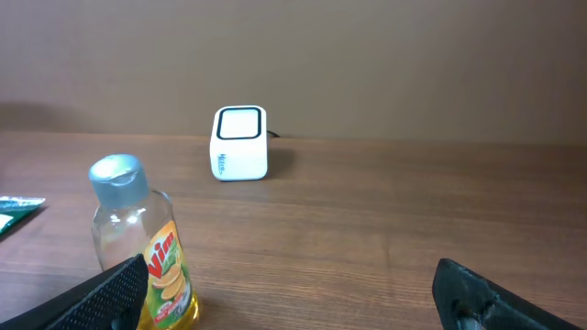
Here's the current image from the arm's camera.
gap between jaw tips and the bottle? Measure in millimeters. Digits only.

146

